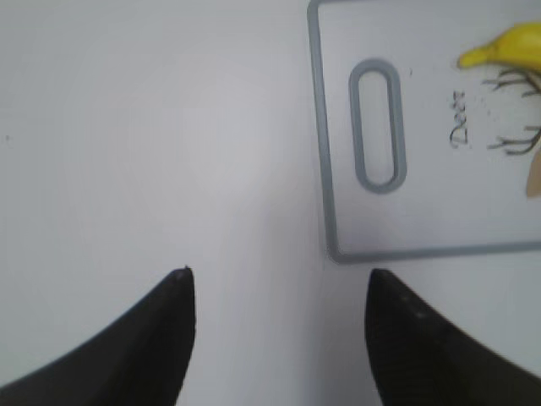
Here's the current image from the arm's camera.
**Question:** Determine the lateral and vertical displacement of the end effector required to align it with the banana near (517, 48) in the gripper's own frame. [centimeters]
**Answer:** right by 17.6, up by 6.3

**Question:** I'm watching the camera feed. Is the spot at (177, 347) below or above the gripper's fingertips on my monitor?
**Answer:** below

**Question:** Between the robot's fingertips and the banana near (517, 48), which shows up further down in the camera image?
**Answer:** the robot's fingertips

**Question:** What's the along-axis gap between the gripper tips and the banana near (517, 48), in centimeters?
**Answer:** 22.3

